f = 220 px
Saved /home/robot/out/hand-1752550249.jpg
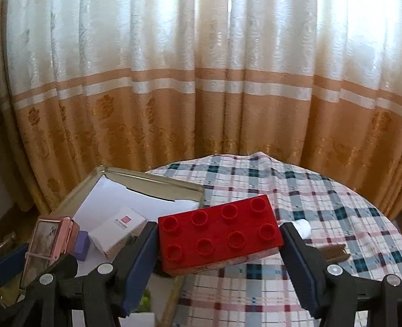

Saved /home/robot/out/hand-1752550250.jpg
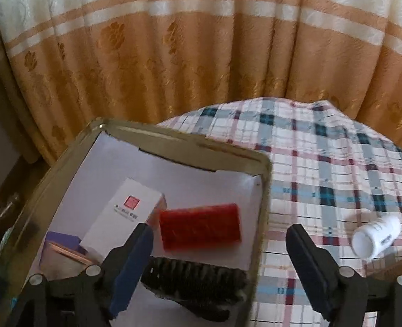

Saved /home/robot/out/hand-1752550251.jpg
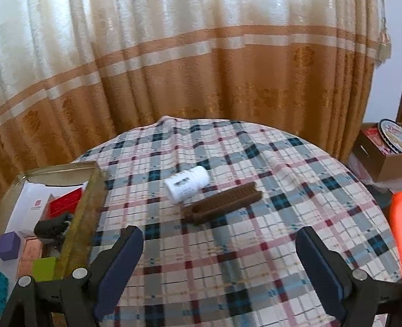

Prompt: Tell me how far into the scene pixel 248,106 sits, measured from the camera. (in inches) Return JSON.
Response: {"result_in": 25.3}

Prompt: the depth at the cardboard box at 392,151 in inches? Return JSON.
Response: {"result_in": 25.3}

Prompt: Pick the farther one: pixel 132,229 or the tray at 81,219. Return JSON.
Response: {"result": "tray at 81,219"}

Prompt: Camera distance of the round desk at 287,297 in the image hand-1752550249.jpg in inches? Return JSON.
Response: {"result_in": 8.3}

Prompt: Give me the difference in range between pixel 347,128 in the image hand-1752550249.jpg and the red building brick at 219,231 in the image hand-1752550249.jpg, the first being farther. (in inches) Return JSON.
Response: {"result_in": 19.1}

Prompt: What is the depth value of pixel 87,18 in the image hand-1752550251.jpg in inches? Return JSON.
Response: {"result_in": 17.0}

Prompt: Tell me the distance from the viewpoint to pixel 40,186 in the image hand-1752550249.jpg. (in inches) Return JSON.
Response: {"result_in": 34.3}

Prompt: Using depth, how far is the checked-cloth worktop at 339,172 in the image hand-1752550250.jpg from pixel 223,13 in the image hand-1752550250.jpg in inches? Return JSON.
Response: {"result_in": 14.4}

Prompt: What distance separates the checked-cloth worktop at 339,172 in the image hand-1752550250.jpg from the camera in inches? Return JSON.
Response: {"result_in": 9.0}

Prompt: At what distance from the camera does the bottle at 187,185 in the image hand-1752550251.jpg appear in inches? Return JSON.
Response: {"result_in": 10.6}

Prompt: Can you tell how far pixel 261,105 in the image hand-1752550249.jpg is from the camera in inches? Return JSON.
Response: {"result_in": 21.7}

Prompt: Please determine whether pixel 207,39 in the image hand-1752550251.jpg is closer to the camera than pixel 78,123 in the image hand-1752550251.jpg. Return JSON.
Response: {"result": true}

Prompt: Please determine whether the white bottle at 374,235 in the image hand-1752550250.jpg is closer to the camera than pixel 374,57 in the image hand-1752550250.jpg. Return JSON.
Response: {"result": true}

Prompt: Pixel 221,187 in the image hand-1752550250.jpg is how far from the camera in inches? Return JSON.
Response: {"result_in": 8.5}

